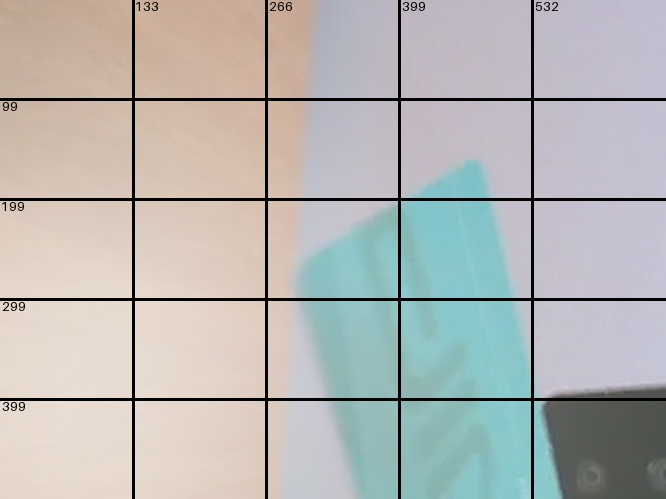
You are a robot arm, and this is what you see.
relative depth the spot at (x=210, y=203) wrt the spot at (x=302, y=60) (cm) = -16
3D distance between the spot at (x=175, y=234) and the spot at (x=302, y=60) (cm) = 26
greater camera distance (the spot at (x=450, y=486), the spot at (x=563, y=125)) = spot at (x=563, y=125)
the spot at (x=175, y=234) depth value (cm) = 61
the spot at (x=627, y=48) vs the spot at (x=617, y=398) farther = spot at (x=627, y=48)
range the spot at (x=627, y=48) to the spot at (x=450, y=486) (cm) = 71
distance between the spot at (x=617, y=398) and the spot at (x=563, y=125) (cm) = 58
